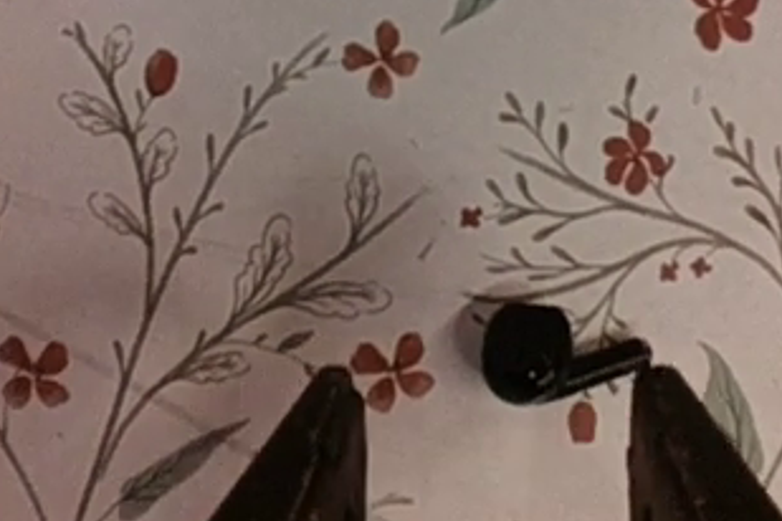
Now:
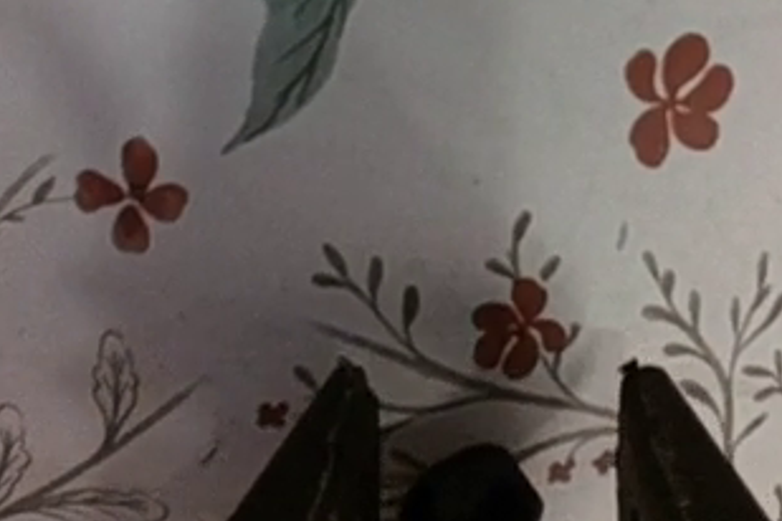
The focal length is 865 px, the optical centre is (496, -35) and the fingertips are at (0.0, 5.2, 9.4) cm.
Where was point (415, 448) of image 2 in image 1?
[568, 246]
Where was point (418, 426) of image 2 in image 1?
[570, 228]
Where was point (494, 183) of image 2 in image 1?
[612, 55]
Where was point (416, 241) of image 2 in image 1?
[565, 92]
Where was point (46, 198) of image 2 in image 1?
[323, 62]
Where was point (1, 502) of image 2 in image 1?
[263, 298]
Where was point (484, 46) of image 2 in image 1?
out of view
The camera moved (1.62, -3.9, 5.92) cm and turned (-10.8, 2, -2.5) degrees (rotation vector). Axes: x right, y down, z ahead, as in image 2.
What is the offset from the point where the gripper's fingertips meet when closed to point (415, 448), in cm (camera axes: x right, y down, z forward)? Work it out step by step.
In image 1: (568, 246)
Lens distortion: too large to triangulate
Depth by eye ≈ 9.7 cm
Right of the camera ≈ -1.0 cm
Down from the camera ≈ 6.1 cm
Offset = (right, down, depth) - fingertips = (-1.0, 6.1, 9.7) - (0.0, 5.2, 9.4) = (-1.0, 0.9, 0.3) cm
Would the fingertips close on that exact spot? yes
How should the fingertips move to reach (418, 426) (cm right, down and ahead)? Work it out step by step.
In image 1: (570, 228)
Lens distortion: too large to triangulate
Depth by eye ≈ 9.7 cm
Right of the camera ≈ -1.0 cm
Down from the camera ≈ 5.7 cm
Offset = (right, down, depth) - fingertips = (-1.0, 5.7, 9.7) - (0.0, 5.2, 9.4) = (-1.0, 0.5, 0.3) cm
Would the fingertips close on that exact spot? yes
